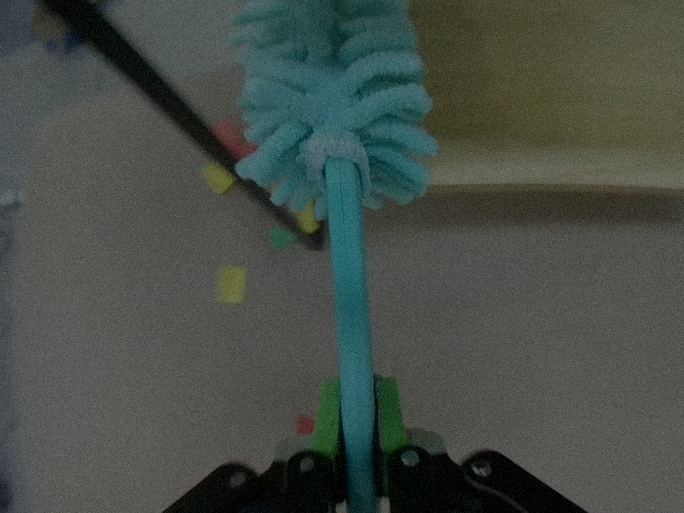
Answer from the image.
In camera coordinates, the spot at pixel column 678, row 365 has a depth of 13.4 inches.
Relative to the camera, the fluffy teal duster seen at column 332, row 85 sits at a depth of 5.2 inches.
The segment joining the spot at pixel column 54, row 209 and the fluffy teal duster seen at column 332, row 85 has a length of 17.9 inches.
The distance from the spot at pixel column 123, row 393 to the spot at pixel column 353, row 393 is 14.6 inches.
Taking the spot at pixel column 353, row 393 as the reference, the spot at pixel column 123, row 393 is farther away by 11.1 inches.
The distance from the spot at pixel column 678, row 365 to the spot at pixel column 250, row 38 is 17.7 inches.
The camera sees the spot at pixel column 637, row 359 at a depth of 13.7 inches.
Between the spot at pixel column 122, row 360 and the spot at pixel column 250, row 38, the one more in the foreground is the spot at pixel column 250, row 38.
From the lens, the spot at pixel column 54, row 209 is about 17.5 inches away.
